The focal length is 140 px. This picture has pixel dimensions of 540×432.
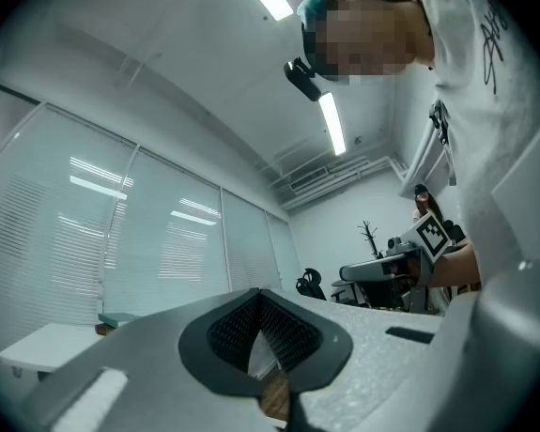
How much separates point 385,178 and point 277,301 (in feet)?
13.321

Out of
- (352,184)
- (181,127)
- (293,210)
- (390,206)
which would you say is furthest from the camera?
(293,210)

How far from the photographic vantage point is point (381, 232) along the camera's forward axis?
8.639 ft

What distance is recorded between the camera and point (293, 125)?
2.344 meters

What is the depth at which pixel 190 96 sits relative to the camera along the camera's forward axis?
4.806 ft

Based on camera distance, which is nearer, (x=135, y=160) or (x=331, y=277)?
(x=135, y=160)

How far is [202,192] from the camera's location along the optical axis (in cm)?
154.3

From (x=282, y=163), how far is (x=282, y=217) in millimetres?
1267

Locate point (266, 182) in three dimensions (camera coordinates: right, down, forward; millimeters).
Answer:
(-89, -819, 3423)

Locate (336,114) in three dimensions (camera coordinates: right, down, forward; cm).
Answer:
(93.3, -140.3, 163.3)

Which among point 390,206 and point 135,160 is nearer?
point 135,160

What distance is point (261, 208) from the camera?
104.35 inches

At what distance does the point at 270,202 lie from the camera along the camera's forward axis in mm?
3139

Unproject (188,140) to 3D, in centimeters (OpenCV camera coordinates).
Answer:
(-108.1, -102.2, 160.3)

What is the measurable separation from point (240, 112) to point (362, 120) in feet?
7.586

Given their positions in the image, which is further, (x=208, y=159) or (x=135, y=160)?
(x=208, y=159)

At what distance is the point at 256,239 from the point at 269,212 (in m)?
0.877

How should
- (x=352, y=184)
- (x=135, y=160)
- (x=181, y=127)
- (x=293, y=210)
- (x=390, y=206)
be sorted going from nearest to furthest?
(x=135, y=160) < (x=181, y=127) < (x=390, y=206) < (x=352, y=184) < (x=293, y=210)

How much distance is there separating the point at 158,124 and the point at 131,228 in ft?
4.261

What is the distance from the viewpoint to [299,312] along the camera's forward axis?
67 millimetres

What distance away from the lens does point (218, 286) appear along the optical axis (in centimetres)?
122.0

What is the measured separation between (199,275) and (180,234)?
1.330ft

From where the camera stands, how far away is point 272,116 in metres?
2.124
